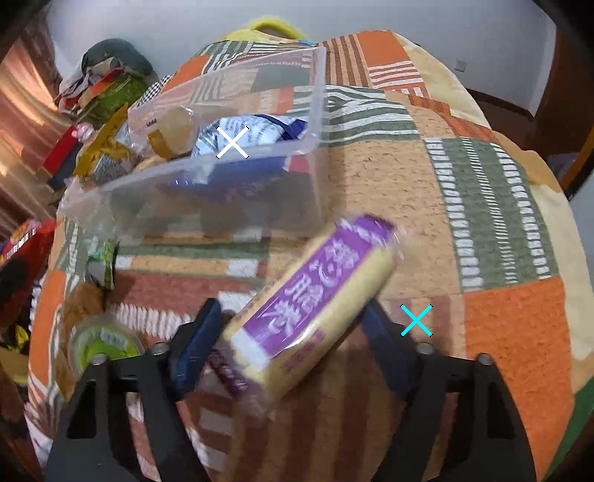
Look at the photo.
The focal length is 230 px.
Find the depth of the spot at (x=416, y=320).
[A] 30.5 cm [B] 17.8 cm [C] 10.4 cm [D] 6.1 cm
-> C
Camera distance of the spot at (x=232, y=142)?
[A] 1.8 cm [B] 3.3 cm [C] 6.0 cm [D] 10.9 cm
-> D
